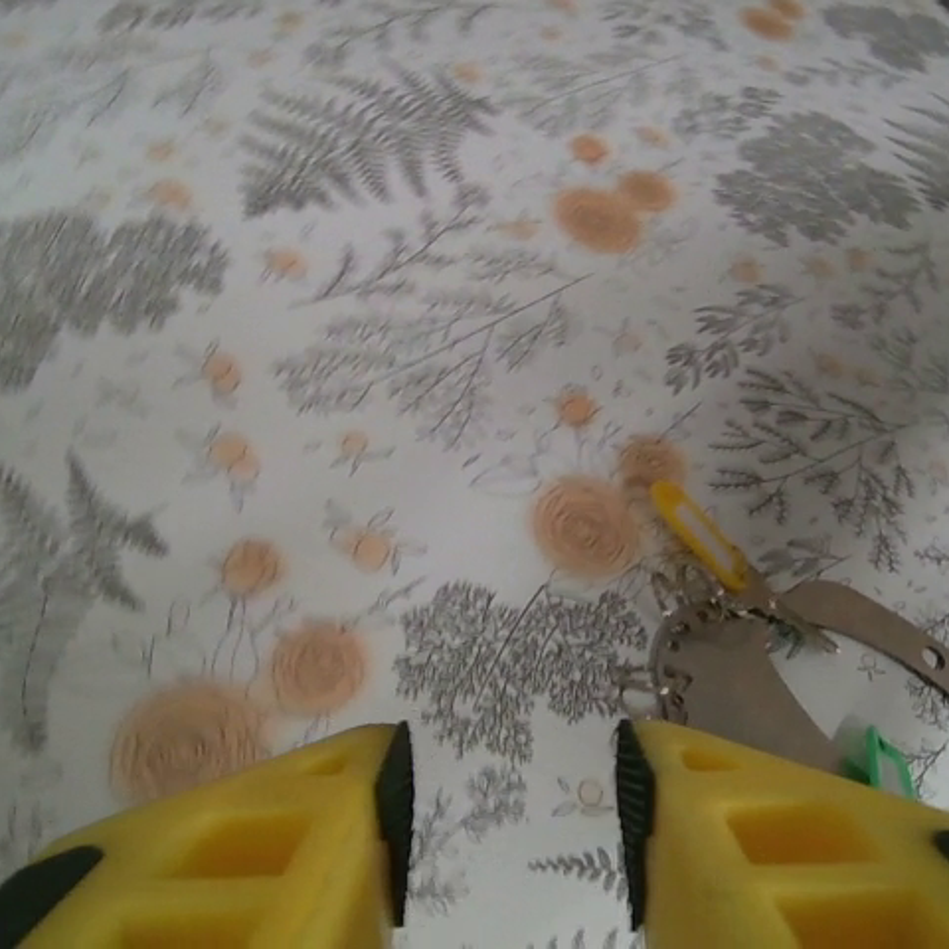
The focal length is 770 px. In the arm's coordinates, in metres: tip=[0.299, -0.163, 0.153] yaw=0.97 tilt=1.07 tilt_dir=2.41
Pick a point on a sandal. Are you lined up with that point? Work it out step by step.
Sandal: pixel (752, 683)
Where the gripper would land if it went straight down: (397, 889)
Gap right in the image ≈ 0.115 m
Gap up in the image ≈ 0.064 m
Image right, in the arm's axes = (cos(yaw), sin(yaw)) = (cos(0.97), sin(0.97)) = (0.565, 0.825)
Image up, in the arm's axes = (-sin(yaw), cos(yaw)) = (-0.825, 0.565)
Move = gap right * image right + gap up * image up = 0.115 * (0.565, 0.825) + 0.064 * (-0.825, 0.565) = (0.012, 0.131) m
Goal = tip + move = (0.299, -0.163) + (0.012, 0.131) = (0.311, -0.032) m
Distance to move = sqrt(0.012^2 + 0.131^2) = 0.132 m
Lined up (within 0.02 m)? 0.132 >= 0.02, so no
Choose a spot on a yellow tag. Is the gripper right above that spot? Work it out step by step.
Yellow tag: pixel (702, 536)
Where the gripper would land if it went straight down: (397, 889)
Gap right in the image ≈ 0.101 m
Gap up in the image ≈ 0.114 m
Image right, in the arm's axes = (cos(yaw), sin(yaw)) = (cos(0.97), sin(0.97)) = (0.565, 0.825)
Image up, in the arm's axes = (-sin(yaw), cos(yaw)) = (-0.825, 0.565)
Move = gap right * image right + gap up * image up = 0.101 * (0.565, 0.825) + 0.114 * (-0.825, 0.565) = (-0.037, 0.148) m
Goal = tip + move = (0.299, -0.163) + (-0.037, 0.148) = (0.262, -0.015) m
Distance to move = sqrt((-0.037)^2 + 0.148^2) = 0.153 m
Lined up (within 0.02 m)? 0.153 >= 0.02, so no
